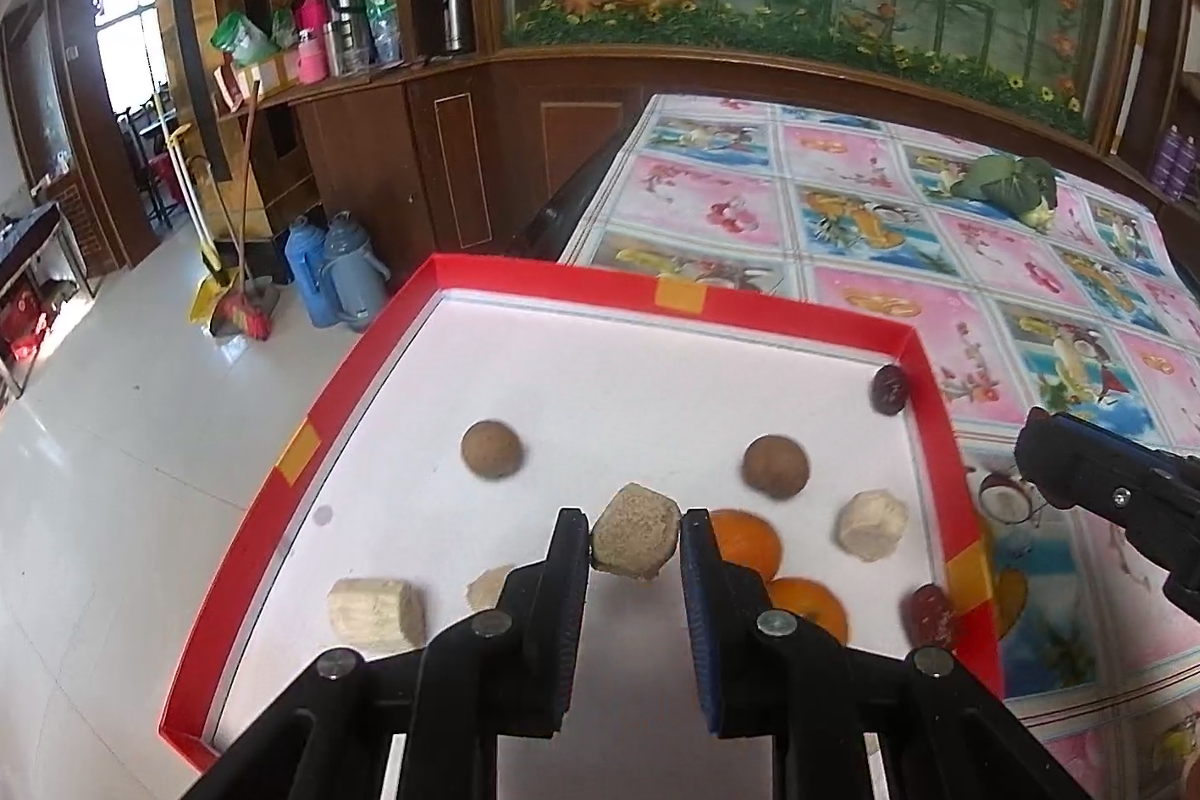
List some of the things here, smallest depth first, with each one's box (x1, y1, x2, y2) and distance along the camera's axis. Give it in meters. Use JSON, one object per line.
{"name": "orange fruit", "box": [767, 577, 849, 644], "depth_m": 0.140}
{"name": "orange fruit", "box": [710, 510, 782, 583], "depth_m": 0.157}
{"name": "round brown nut", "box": [742, 435, 810, 500], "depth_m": 0.188}
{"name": "round brown nut", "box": [461, 420, 524, 480], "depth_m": 0.189}
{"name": "pink bottle", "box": [298, 29, 329, 84], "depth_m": 1.164}
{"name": "blue thermos", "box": [284, 218, 341, 328], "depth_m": 1.322}
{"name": "blue thermos", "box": [322, 212, 390, 331], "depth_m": 1.379}

